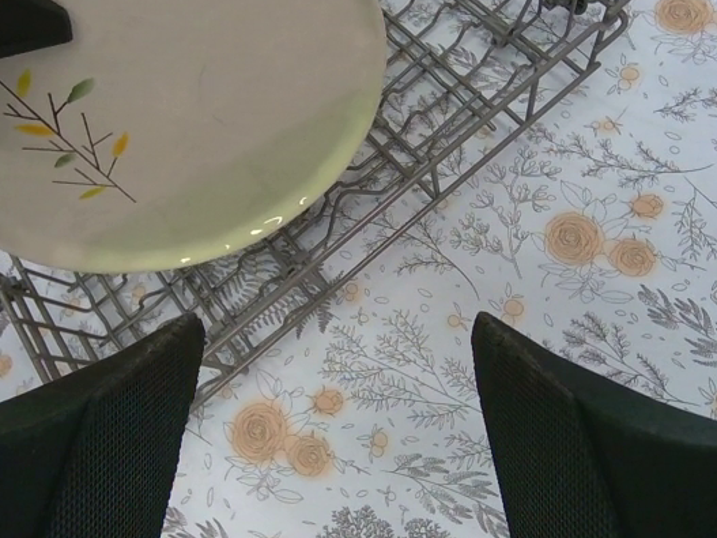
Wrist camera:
**how much to nudge the hand left or right for the rack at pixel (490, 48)**
Right: 11.7 cm

**What is the remaining forward travel for the fingers to reach the rack?**
30.9 cm

